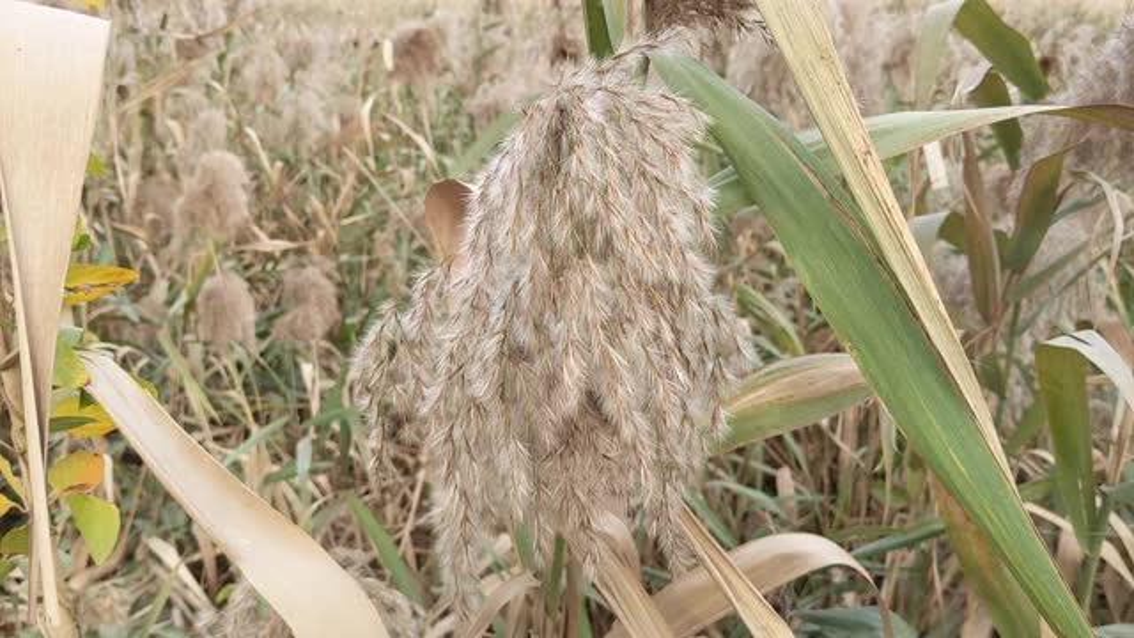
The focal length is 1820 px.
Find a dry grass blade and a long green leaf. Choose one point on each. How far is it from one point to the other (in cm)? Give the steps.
Dry grass blade: at (792, 397), depth ≈ 106.2 cm
Long green leaf: at (1069, 433), depth ≈ 107.9 cm
Offset in the image plane ≈ 16.8 cm
Depth offset = 107.9 - 106.2 = 1.7 cm
Straight-line distance = sqrt(offset in the image plane^2 + depth offset^2) = sqrt(16.8^2 + 1.7^2) = 16.9 cm
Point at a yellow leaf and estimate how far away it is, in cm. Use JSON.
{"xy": [94, 280], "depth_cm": 98.2}
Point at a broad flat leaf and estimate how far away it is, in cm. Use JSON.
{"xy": [980, 238], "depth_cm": 125.7}
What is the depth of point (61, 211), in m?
0.754
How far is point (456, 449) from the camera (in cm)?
84.3
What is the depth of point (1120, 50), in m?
1.178
